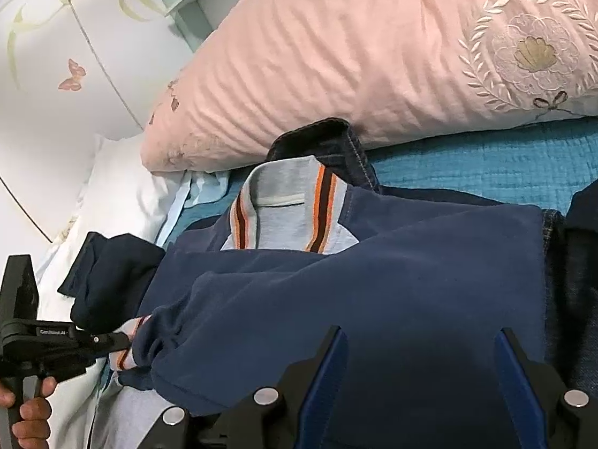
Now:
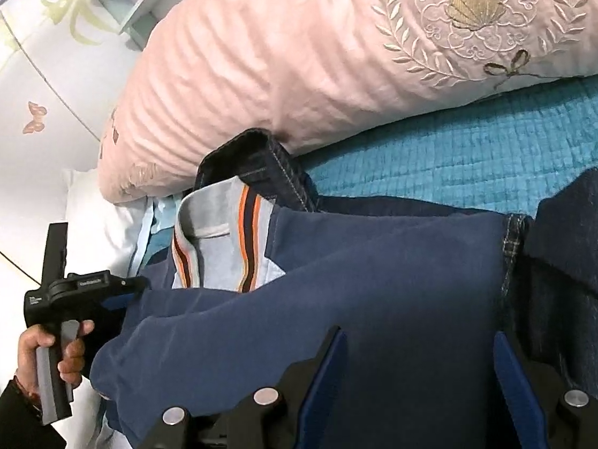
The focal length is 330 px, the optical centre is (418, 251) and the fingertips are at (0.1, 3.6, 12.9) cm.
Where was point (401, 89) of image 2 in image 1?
[468, 108]
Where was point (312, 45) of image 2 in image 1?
[404, 60]
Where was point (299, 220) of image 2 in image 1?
[372, 198]
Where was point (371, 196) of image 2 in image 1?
[431, 189]
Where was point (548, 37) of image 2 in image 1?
[583, 84]
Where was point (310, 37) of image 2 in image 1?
[403, 53]
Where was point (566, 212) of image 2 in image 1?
[595, 200]
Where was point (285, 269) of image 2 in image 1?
[357, 236]
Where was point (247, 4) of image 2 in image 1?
[348, 14]
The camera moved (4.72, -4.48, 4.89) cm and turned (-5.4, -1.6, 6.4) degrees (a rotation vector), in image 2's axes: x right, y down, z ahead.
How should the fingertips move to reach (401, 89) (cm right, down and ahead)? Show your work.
In image 1: (468, 108)
Lens distortion: too large to triangulate
Estimated depth: about 20.6 cm
Right of the camera: about -1.2 cm
Down from the camera: about -11.0 cm
From the fingertips = (right, down, depth) - fingertips = (-1.2, -11.0, 20.6) - (0.1, 3.6, 12.9) = (-1.3, -14.6, 7.7) cm
Between the fingers? no
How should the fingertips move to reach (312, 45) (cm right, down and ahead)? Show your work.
In image 1: (404, 60)
Lens distortion: too large to triangulate
Estimated depth: about 18.3 cm
Right of the camera: about -7.2 cm
Down from the camera: about -13.9 cm
From the fingertips = (right, down, depth) - fingertips = (-7.2, -13.9, 18.3) - (0.1, 3.6, 12.9) = (-7.3, -17.5, 5.4) cm
Between the fingers? no
